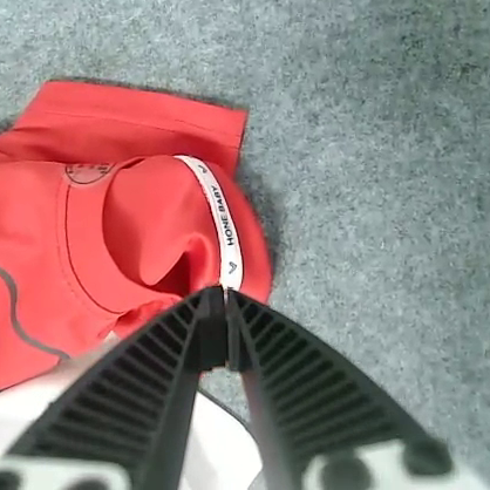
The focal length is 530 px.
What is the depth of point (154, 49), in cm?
25.9
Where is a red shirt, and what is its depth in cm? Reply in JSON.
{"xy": [14, 231], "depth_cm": 21.8}
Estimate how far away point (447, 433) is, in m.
0.251
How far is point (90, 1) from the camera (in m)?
0.263
